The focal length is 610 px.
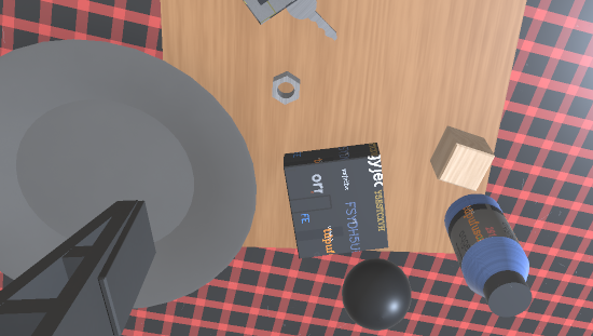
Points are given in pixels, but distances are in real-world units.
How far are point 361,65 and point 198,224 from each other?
0.18 metres

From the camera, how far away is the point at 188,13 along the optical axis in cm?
41.5

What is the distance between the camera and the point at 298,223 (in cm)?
47.1

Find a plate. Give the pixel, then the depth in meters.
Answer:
[92,152], 0.463 meters

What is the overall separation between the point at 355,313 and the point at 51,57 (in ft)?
0.95

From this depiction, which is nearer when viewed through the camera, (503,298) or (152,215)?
(503,298)

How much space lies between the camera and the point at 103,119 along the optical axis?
1.476 feet

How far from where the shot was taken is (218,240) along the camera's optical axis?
0.49 meters

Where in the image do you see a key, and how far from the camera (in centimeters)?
[309,12], 41.0 centimeters

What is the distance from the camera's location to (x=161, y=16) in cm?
41.6

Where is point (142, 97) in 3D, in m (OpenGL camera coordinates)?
(-0.109, 0.050, -0.437)

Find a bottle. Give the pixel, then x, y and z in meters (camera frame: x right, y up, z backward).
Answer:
[489,254], at (0.135, -0.061, -0.422)

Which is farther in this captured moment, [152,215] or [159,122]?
[152,215]

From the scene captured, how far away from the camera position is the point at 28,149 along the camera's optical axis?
1.515 ft

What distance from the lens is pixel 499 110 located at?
0.45m

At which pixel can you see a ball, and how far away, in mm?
[377,294], 469 mm

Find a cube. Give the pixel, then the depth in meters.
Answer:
[461,157], 0.432 meters

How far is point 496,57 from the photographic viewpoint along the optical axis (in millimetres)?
428

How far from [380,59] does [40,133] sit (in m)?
0.25

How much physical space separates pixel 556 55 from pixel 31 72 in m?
0.37

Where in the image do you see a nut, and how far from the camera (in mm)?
(282,95), 437 mm

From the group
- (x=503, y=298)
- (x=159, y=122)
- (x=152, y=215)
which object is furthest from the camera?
(x=152, y=215)

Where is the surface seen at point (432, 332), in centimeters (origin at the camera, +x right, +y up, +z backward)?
(12.4, -15.0, -55.6)
